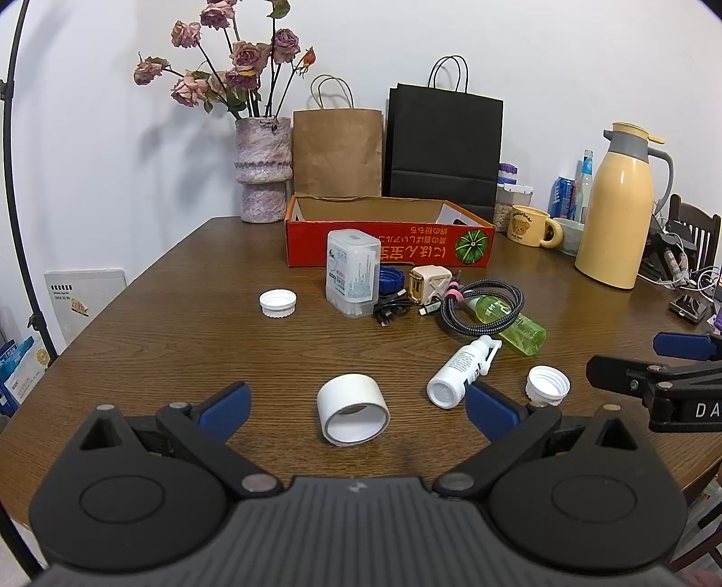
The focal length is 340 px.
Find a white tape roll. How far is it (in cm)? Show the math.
Pixel: (352, 406)
Edges: (319, 419), (383, 399)
Apparent size = sqrt((383 - 319)**2 + (419 - 399)**2) = 67 px
True size ~ 4.2 cm
Distance from the camera = focal length * true size / apparent size = 340 * 4.2 / 67 = 21.3 cm
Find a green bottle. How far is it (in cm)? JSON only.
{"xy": [525, 333], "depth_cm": 30.5}
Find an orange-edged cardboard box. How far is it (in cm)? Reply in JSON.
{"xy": [414, 231], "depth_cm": 48.6}
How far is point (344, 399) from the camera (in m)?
0.198
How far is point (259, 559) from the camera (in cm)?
3.8
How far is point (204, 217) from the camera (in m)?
0.815
